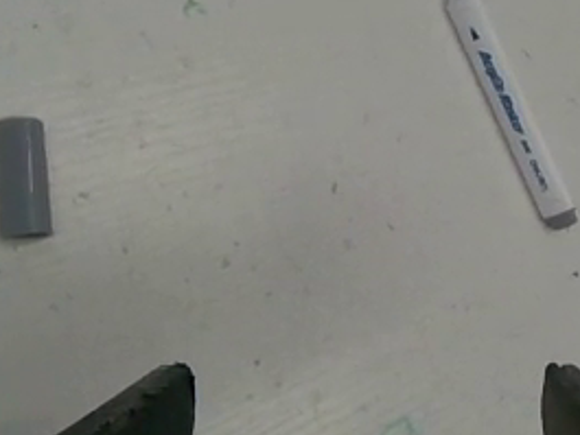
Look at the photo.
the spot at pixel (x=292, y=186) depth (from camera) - 11 inches
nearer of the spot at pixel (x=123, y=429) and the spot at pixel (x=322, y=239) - the spot at pixel (x=123, y=429)
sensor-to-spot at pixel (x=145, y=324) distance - 10 inches
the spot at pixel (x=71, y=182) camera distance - 9 inches
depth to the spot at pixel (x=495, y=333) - 12 inches
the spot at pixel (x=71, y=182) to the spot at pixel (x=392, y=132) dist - 4 inches
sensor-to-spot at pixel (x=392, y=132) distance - 11 inches
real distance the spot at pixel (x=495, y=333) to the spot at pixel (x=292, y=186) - 4 inches
